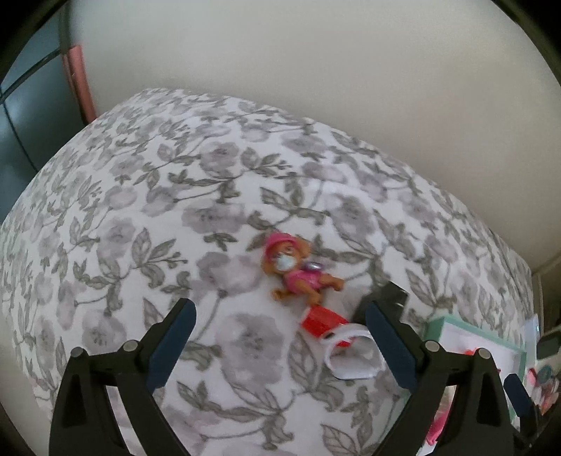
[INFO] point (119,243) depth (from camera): 8.3 inches
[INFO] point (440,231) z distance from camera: 10.4 inches
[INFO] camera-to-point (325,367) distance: 6.8 inches
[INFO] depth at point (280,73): 13.7 inches
